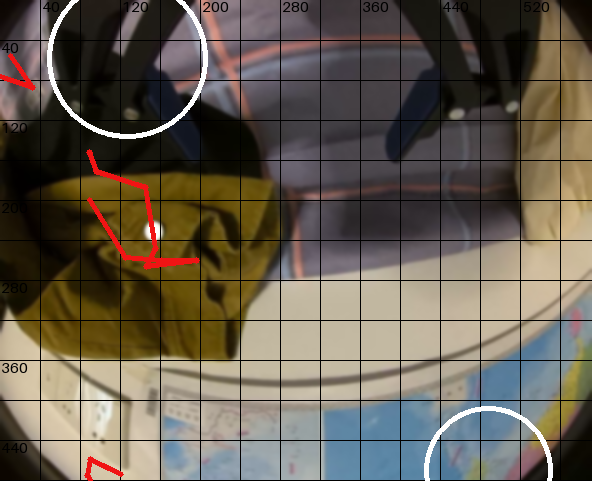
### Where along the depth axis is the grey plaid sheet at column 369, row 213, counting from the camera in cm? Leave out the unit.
21.0

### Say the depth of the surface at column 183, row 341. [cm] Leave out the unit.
17.1

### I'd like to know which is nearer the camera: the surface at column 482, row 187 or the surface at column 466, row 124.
surface at column 466, row 124

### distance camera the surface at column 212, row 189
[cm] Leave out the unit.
14.8

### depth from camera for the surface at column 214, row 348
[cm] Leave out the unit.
16.7

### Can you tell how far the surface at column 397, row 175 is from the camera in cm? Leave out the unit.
17.9

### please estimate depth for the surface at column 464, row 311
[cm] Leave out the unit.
14.1

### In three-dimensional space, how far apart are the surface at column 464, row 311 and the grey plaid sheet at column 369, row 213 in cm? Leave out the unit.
12.9

